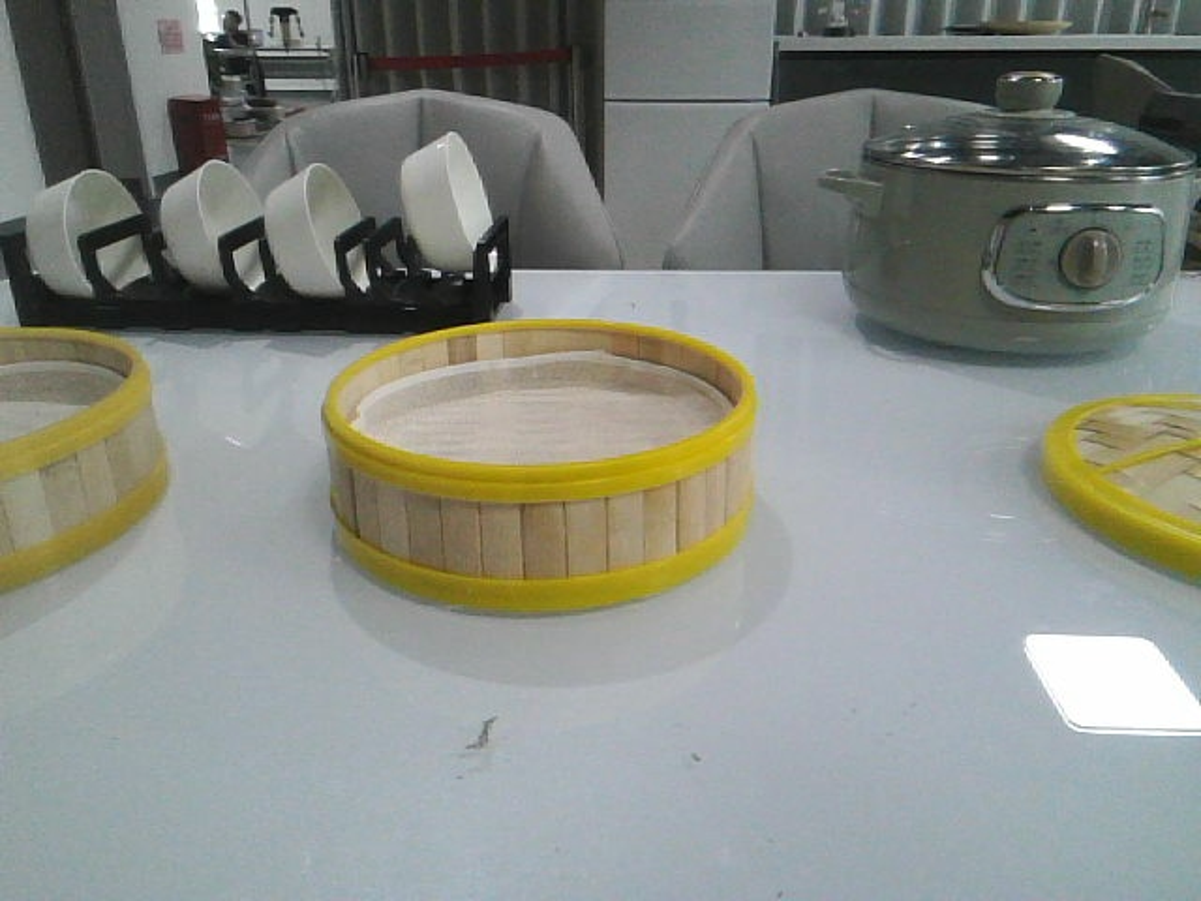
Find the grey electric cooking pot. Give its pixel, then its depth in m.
(1025, 226), 0.628 m
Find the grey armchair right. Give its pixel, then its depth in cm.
(762, 192), 108.3 cm
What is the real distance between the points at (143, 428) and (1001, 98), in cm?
64.4
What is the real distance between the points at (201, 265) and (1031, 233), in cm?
63.8
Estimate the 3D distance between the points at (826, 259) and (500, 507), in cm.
80.6
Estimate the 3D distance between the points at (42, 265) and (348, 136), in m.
0.428
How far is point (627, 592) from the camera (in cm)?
40.6
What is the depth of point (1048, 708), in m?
0.348
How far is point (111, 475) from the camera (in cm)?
45.3
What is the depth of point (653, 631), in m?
0.397
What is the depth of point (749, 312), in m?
0.836
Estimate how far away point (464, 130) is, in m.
1.091
